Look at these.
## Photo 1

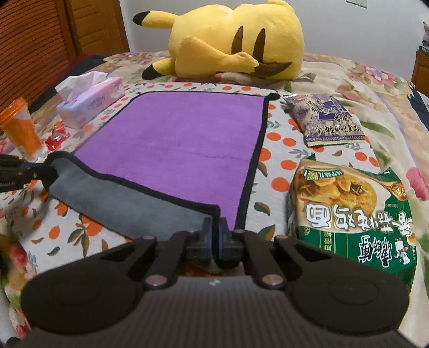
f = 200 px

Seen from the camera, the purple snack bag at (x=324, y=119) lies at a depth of 25.8 cm.
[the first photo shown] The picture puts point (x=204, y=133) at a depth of 28.5 cm.
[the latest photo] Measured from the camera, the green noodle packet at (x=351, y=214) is 13.6 cm away.
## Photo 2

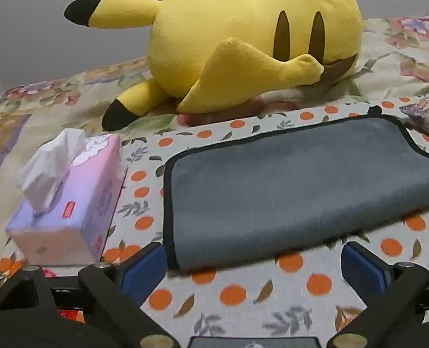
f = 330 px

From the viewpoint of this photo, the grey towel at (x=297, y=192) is 31.1 cm away.
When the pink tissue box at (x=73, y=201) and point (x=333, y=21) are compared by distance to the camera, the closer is the pink tissue box at (x=73, y=201).
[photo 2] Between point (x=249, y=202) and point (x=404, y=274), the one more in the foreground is point (x=404, y=274).
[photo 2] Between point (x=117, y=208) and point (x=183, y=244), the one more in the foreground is point (x=183, y=244).
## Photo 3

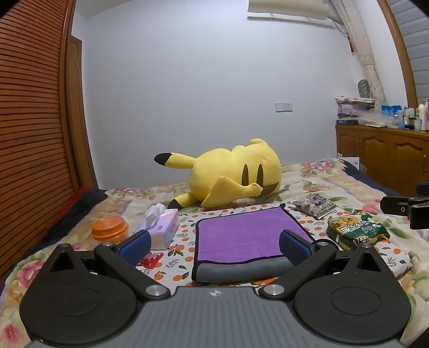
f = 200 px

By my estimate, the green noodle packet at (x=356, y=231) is 37.2 cm from the camera.
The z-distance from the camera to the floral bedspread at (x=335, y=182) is 86.3 cm.
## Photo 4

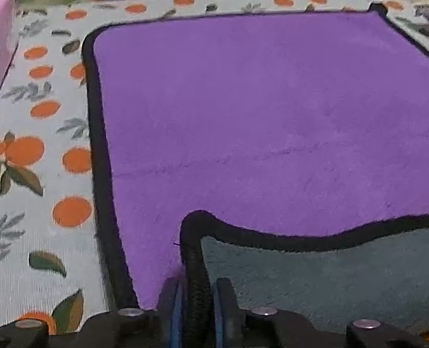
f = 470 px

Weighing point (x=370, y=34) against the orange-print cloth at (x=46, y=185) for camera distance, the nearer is the orange-print cloth at (x=46, y=185).
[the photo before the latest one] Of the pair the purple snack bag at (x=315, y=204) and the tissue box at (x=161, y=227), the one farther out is the purple snack bag.
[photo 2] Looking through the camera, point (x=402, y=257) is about 24.3 cm away.
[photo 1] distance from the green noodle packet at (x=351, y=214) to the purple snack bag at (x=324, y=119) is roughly 17.6 cm
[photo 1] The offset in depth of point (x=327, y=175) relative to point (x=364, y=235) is 4.1 cm.
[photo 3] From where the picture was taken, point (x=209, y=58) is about 159.0 cm away.
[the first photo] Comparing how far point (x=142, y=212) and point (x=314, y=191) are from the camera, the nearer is point (x=314, y=191).
